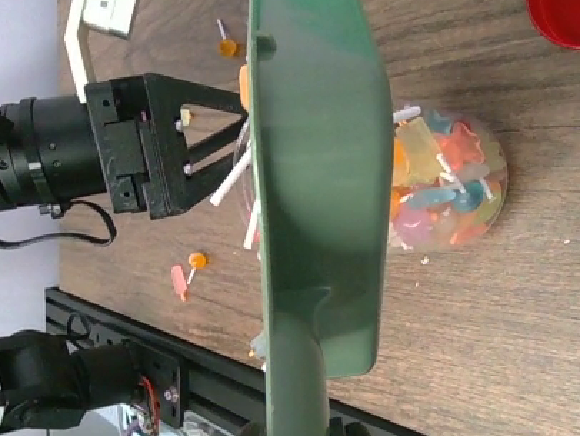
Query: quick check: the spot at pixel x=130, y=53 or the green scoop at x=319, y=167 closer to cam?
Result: green scoop at x=319, y=167
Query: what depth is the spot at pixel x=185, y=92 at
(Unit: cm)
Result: 26.6
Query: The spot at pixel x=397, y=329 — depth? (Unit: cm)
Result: 33.9
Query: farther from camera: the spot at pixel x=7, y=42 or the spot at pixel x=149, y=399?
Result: spot at pixel x=7, y=42
